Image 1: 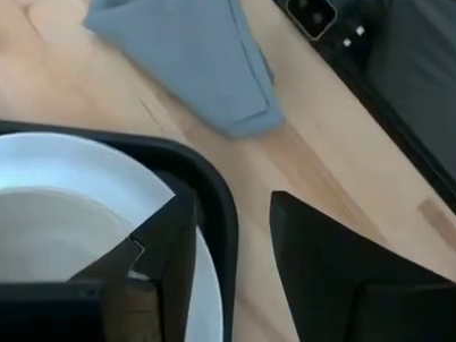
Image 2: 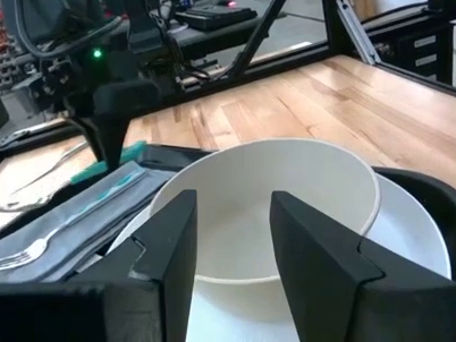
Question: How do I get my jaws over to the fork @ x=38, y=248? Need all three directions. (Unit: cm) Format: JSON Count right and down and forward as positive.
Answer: {"right_cm": -19.1, "down_cm": 19.3, "forward_cm": 24.1}

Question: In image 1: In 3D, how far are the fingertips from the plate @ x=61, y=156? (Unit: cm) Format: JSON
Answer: {"value_cm": 21.6}

